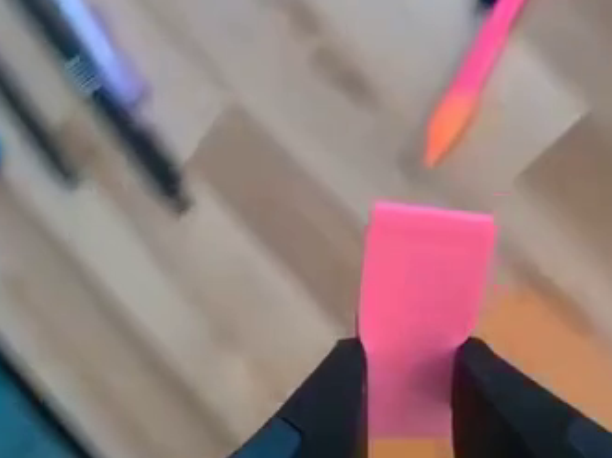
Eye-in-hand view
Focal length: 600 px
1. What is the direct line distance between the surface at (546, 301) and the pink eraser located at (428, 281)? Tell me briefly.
Looks like 13.4 cm.
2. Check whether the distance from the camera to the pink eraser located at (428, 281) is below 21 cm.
yes
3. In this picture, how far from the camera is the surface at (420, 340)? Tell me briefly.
That's 10.1 cm.
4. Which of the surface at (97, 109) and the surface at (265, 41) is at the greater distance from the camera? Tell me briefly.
It would be the surface at (97, 109).
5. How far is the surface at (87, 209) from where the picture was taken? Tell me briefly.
Around 30.9 cm.
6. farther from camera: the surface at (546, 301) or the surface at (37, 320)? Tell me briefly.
The surface at (37, 320), by depth.
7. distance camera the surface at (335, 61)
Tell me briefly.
That's 23.0 cm.
